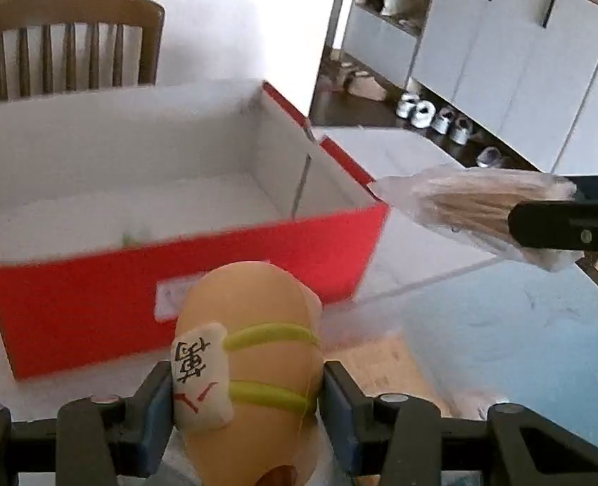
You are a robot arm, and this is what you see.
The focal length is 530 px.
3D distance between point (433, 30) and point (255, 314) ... 269 cm
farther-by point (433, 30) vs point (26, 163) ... 207 cm
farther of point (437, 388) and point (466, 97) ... Point (466, 97)
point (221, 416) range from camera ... 13 cm
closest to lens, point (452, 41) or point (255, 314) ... Point (255, 314)
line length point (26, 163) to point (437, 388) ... 40 cm
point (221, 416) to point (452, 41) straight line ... 264 cm
